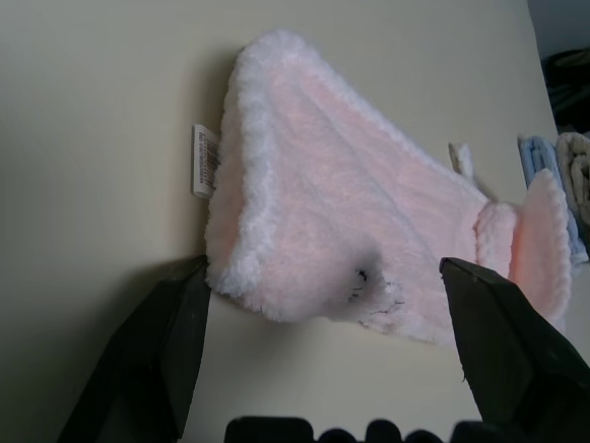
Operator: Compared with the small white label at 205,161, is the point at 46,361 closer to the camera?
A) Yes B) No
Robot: A) Yes
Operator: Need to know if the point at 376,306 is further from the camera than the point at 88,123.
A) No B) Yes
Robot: B) Yes
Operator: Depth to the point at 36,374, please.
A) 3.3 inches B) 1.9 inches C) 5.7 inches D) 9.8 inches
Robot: A) 3.3 inches
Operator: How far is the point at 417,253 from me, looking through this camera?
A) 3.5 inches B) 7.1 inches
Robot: B) 7.1 inches
